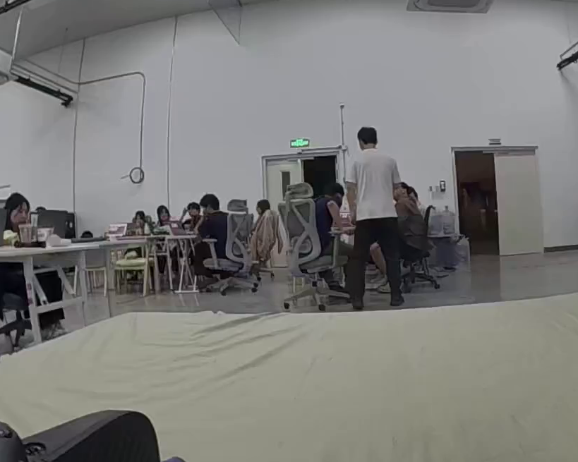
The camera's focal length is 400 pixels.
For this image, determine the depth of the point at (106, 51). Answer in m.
The camera is 8.105 m from the point at (106, 51).
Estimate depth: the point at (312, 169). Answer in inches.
286.9 in from the camera.
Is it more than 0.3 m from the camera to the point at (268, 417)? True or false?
true
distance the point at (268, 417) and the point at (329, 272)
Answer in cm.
Looks like 364.9 cm.
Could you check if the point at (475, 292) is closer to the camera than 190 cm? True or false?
false
